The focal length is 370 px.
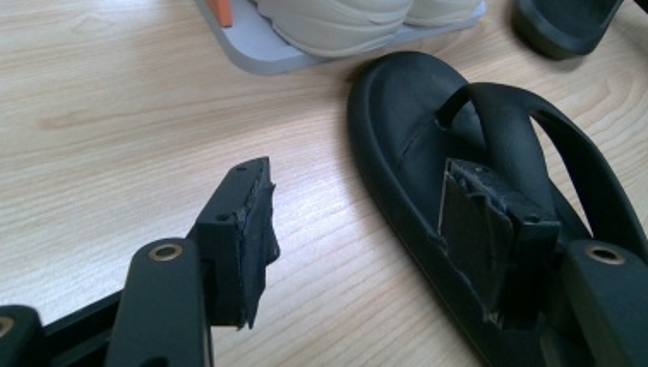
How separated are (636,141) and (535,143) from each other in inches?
8.90

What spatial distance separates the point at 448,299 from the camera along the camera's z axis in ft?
0.594

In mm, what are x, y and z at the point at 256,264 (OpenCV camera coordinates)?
(-16, 20, 90)

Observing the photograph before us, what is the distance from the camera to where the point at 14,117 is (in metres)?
0.168

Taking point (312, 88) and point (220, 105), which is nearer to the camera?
point (220, 105)

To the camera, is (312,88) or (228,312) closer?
(228,312)

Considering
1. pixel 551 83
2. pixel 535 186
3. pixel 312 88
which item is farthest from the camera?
pixel 551 83

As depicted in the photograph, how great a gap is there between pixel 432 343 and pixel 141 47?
8.75 inches

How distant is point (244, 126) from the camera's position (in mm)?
205

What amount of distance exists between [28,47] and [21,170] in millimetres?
72

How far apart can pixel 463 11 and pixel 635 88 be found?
0.235m

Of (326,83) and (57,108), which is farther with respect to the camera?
(326,83)

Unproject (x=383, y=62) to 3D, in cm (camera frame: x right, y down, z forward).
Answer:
(3.7, -7.7, 23.5)

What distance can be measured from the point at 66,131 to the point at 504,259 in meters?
0.190

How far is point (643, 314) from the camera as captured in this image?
5.6 centimetres

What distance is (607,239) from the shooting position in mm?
206

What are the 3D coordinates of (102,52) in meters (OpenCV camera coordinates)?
(-0.120, -0.071, 0.198)

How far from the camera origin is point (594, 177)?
0.665 feet

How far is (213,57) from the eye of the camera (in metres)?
0.220

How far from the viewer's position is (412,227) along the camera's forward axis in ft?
0.611

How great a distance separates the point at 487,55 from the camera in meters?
0.313

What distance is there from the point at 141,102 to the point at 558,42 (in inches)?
13.37

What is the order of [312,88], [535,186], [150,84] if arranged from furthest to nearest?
[312,88], [150,84], [535,186]
